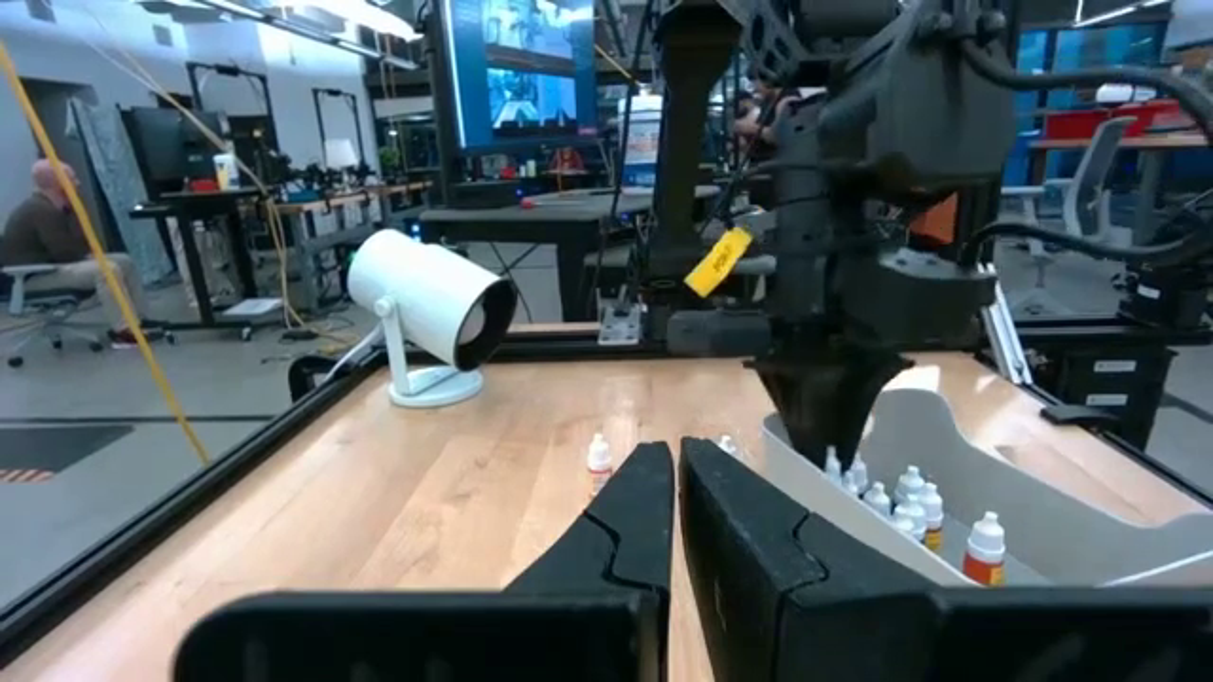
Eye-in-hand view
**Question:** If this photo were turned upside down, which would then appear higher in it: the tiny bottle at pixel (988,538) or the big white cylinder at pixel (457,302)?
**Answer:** the tiny bottle

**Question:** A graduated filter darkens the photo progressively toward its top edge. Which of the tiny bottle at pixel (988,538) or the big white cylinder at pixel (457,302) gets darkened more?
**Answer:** the big white cylinder

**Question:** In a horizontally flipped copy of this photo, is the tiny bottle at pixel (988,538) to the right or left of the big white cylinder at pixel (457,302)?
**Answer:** left

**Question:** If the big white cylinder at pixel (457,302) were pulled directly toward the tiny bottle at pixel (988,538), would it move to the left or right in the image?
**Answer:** right

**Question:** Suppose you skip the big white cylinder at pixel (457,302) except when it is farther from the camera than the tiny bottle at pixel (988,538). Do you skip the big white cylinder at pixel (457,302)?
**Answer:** no

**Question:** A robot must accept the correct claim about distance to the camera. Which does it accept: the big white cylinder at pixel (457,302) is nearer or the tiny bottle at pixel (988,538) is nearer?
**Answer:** the tiny bottle is nearer

